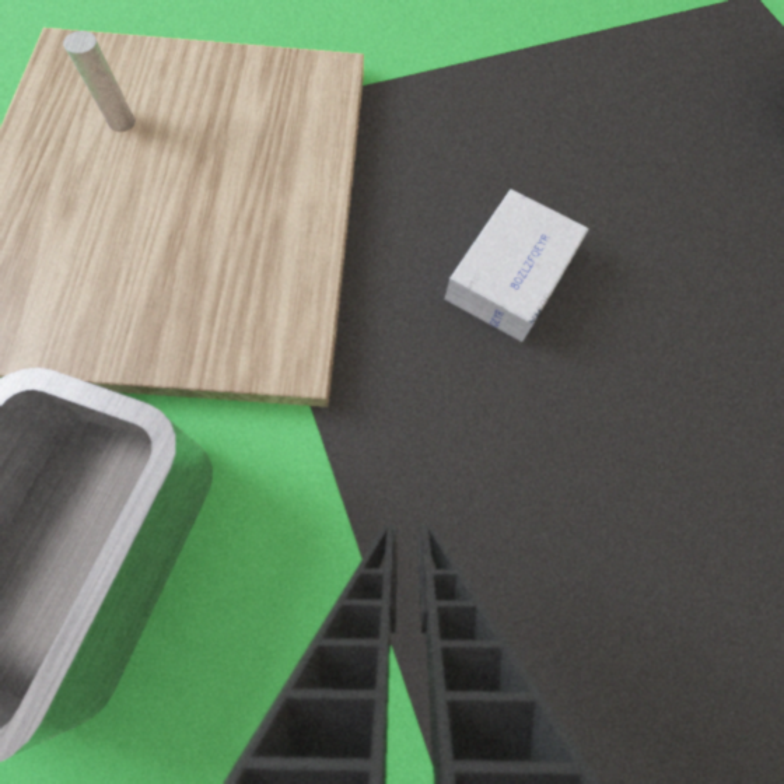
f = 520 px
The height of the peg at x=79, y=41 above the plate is 0.038 metres.
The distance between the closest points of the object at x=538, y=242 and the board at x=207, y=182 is 0.045 metres.
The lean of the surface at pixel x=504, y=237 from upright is 90°.
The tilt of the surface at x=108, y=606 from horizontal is 90°.
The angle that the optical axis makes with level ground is 69°.
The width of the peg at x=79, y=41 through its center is 0.012 metres.
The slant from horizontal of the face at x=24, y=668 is 0°.
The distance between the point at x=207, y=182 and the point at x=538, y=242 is 0.147 metres.
